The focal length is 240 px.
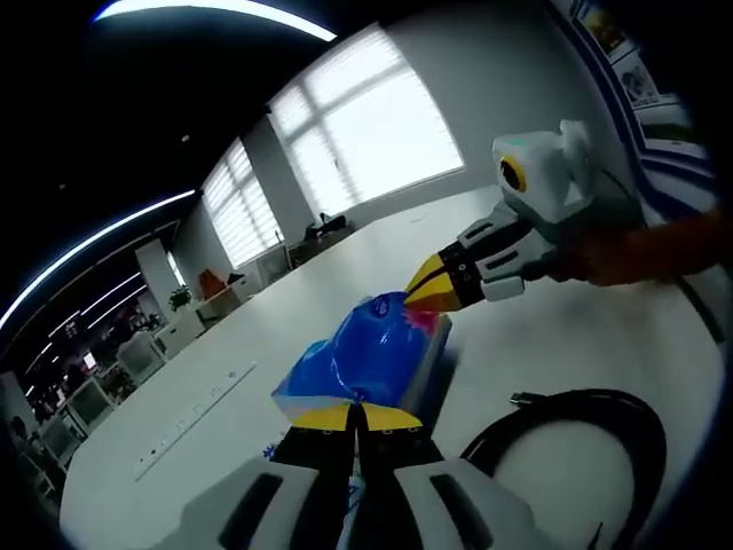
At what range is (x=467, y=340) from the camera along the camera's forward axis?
0.703 ft

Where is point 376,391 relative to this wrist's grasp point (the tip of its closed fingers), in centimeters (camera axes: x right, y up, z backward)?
(1.1, -1.1, -1.5)

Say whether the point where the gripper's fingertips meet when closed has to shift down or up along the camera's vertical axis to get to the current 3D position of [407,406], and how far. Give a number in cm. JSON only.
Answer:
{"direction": "down", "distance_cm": 2.4}

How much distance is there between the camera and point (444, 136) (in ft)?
5.596

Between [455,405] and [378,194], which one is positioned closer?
[455,405]

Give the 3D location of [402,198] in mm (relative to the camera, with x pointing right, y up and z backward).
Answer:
(374, 867, -2155)

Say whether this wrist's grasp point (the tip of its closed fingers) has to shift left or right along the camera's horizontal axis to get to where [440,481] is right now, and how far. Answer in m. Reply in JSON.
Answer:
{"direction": "right", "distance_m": 0.024}

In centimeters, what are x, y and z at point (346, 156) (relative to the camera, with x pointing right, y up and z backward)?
(-17.0, 139.4, -224.3)

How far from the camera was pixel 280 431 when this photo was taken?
7.76 inches

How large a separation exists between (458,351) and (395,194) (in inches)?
86.61

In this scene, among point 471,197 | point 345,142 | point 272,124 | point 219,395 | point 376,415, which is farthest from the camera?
point 272,124

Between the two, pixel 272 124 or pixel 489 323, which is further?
pixel 272 124

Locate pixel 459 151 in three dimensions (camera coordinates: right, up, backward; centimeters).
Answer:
(81.2, 116.4, -167.5)

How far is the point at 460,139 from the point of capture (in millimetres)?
1609

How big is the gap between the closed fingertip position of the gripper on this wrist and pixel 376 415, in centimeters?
3.0

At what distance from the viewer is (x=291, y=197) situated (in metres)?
2.801

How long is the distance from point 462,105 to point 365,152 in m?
1.061

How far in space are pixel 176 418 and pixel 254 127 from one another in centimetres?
351.9

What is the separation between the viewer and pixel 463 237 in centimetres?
20.2

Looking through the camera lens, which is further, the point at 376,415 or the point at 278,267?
the point at 278,267

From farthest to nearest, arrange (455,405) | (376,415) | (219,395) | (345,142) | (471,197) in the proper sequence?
(345,142) → (471,197) → (219,395) → (455,405) → (376,415)

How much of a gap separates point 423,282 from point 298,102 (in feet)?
9.835

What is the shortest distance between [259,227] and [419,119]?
2.734m

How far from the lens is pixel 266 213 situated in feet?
10.491

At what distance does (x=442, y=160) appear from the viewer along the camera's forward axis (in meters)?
1.834

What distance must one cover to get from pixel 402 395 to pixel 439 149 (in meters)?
2.197

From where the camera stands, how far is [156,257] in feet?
12.554
